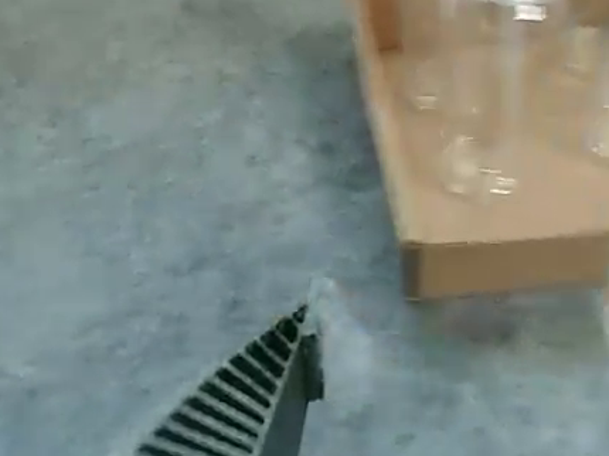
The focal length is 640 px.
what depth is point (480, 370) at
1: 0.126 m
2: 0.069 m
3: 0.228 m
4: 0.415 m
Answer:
3: 0.228 m
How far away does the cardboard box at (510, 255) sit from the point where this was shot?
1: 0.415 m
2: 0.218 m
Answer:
2: 0.218 m
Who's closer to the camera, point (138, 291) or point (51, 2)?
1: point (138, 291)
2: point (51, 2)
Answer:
1: point (138, 291)
